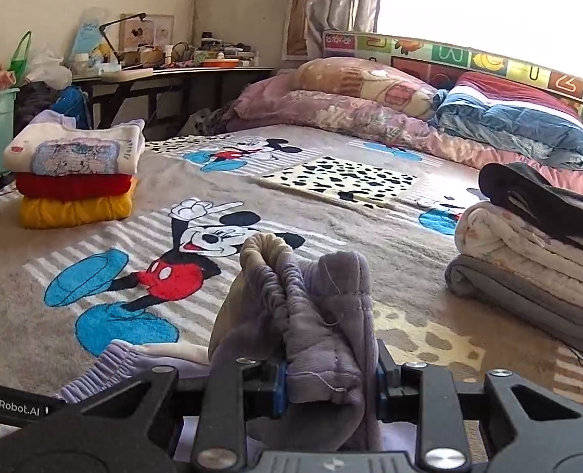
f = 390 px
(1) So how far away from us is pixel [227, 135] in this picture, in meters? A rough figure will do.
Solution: 1.21 m
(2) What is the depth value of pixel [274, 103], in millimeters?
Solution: 1446 mm
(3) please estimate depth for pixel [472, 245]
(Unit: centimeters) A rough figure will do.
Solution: 41 cm
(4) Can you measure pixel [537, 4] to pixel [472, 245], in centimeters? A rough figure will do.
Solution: 147 cm
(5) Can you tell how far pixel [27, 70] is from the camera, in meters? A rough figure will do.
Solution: 1.12 m
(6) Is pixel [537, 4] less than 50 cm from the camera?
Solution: no
